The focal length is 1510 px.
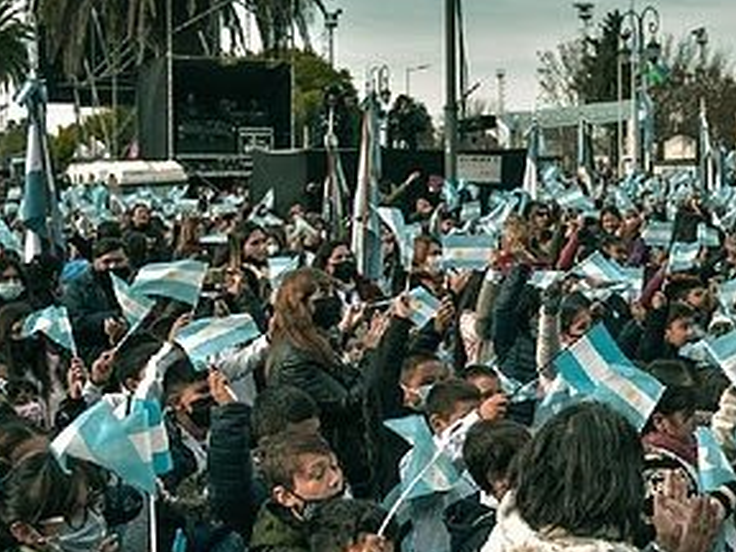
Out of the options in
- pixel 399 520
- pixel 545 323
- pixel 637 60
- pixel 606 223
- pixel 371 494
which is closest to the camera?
pixel 399 520

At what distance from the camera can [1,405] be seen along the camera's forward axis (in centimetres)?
600

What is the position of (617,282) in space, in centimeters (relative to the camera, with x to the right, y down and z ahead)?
(165, 4, 992)

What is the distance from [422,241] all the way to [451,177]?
7885mm

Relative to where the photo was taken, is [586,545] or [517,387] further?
[517,387]

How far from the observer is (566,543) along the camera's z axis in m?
3.16

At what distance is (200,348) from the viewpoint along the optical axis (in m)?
6.57

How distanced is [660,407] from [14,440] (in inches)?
87.9

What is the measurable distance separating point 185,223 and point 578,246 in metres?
3.90

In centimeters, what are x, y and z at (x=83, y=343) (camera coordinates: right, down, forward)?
(-180, 43, 983)

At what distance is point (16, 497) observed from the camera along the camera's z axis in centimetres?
426

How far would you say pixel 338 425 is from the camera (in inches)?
262

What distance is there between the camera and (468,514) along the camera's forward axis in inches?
200

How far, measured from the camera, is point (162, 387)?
248 inches

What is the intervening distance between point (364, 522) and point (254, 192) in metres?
24.0

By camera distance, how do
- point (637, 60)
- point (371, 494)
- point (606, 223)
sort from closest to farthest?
point (371, 494) < point (606, 223) < point (637, 60)

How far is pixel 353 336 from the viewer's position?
919cm

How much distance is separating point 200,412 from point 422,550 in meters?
1.60

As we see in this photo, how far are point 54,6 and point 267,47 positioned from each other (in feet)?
18.3

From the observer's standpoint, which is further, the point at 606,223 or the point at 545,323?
the point at 606,223

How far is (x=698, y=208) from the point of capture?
64.6 ft

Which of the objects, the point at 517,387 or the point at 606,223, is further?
the point at 606,223

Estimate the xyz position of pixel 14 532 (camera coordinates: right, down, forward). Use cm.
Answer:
(-96, 70, 425)
